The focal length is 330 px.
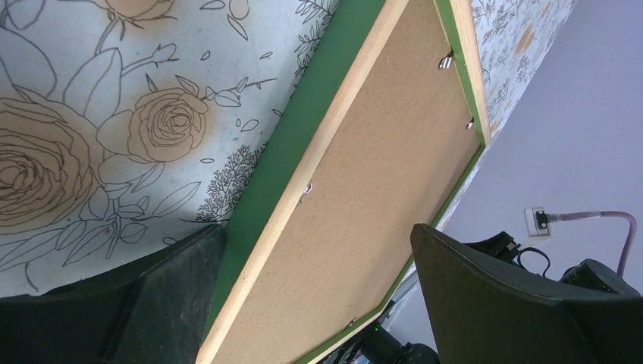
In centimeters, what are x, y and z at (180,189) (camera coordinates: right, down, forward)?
(-5.4, 0.2, 12.2)

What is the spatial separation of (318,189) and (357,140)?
37 millimetres

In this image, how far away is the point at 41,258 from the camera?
96mm

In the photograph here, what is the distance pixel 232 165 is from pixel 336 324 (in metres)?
0.314

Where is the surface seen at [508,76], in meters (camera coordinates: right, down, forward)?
(0.256, -0.151, 0.446)

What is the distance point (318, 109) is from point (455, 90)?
195 millimetres

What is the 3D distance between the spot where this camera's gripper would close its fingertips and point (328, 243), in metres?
0.089

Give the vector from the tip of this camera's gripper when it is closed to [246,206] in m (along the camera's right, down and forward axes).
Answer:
(-0.032, -0.009, -0.003)

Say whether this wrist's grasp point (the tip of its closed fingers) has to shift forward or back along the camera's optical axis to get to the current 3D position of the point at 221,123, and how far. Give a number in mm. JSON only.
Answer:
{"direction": "back", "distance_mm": 29}

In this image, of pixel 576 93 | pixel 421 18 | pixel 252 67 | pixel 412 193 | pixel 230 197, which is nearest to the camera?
pixel 252 67

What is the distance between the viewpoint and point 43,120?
79 mm

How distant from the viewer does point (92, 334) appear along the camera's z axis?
63mm

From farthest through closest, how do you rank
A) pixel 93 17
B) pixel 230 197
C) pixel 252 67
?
pixel 230 197 > pixel 252 67 > pixel 93 17

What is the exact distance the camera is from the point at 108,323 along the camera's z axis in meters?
0.067

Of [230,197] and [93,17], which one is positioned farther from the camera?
[230,197]

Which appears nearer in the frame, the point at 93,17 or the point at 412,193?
the point at 93,17

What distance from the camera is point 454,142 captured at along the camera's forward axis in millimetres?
375

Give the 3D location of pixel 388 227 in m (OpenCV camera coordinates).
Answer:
(0.070, 0.045, 0.350)

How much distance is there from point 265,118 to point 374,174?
0.121 meters

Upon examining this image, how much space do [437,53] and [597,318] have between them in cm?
19.6

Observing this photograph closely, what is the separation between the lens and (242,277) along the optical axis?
5.75 inches

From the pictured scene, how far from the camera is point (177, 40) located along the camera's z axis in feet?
0.307

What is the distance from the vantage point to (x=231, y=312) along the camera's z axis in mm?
152

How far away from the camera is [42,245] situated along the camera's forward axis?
9.4cm

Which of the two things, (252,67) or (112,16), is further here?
(252,67)

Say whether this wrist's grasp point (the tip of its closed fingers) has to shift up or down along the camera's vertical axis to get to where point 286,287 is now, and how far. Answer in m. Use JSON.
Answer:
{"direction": "down", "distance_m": 0.049}

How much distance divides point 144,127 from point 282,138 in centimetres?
5.6
